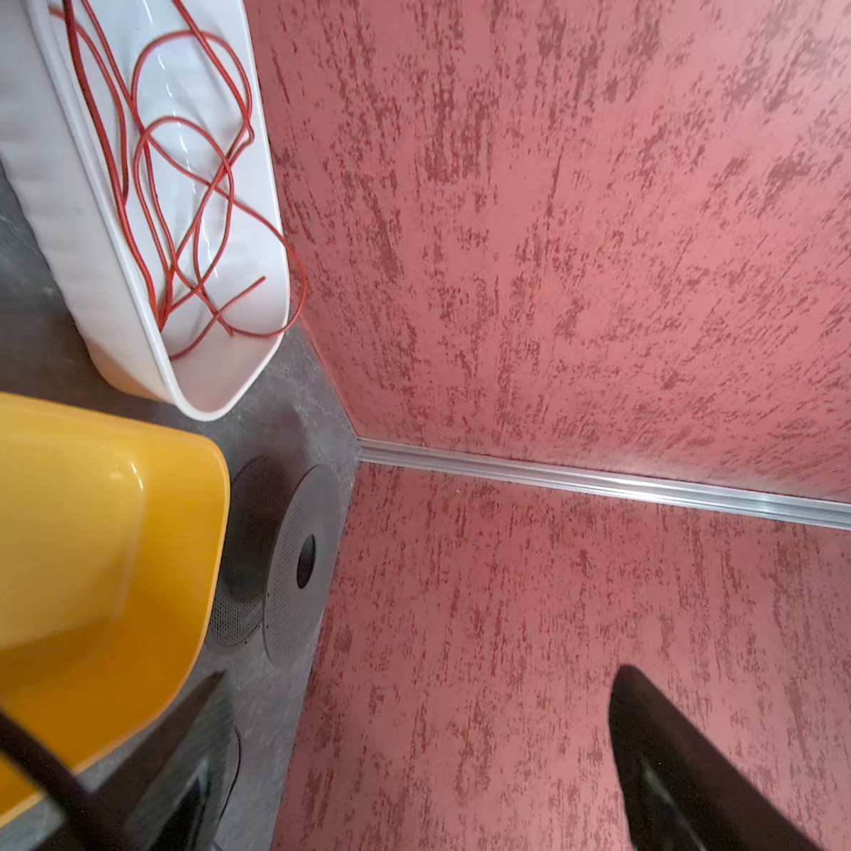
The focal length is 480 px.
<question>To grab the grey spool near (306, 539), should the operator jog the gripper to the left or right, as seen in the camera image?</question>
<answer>Left</answer>
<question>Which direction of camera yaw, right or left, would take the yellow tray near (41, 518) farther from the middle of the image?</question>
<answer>Right</answer>
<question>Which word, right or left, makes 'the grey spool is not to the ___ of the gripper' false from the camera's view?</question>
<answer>Left</answer>
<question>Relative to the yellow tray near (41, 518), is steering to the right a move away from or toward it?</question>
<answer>Away from</answer>
